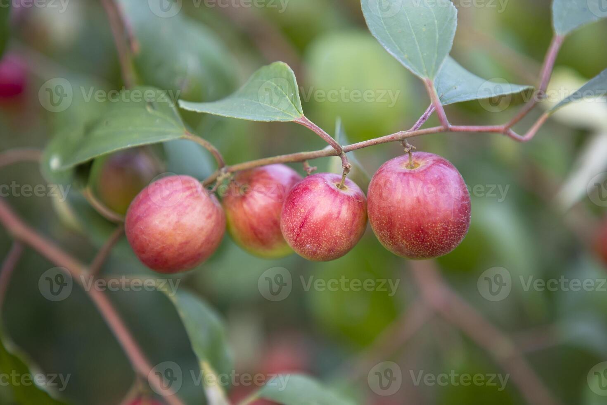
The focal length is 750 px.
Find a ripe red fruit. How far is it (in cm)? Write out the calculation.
Position in the image: (419, 206)
Endpoints: (395, 158), (442, 255)
Span in the image = √((442 − 395)² + (255 − 158)²) = 108 px
Physical span ≈ 2.5 cm
Depth = focal length × physical span ÷ span in the image = 750 × 2.5 ÷ 108 = 17.4 cm
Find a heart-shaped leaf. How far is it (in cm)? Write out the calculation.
Position in the image: (125, 127)
Endpoints: (50, 162), (174, 105)
Span in the image = √((174 − 50)² + (162 − 105)²) = 136 px
Physical span ≈ 3.6 cm
Depth = focal length × physical span ÷ span in the image = 750 × 3.6 ÷ 136 = 19.9 cm
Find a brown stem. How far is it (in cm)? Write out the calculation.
Position in the image: (368, 144)
Endpoints: (203, 182), (538, 127)
Span in the image = √((538 − 203)² + (182 − 127)²) = 339 px
Physical span ≈ 8.1 cm
Depth = focal length × physical span ÷ span in the image = 750 × 8.1 ÷ 339 = 17.9 cm
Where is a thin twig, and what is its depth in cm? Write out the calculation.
Position in the image: (541, 80)
Endpoints: (510, 127), (562, 36)
Span in the image = √((562 − 510)² + (127 − 36)²) = 105 px
Physical span ≈ 2.7 cm
Depth = focal length × physical span ÷ span in the image = 750 × 2.7 ÷ 105 = 19.3 cm
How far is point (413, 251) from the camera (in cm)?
17.5
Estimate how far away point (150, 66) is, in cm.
24.1
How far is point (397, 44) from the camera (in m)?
0.181
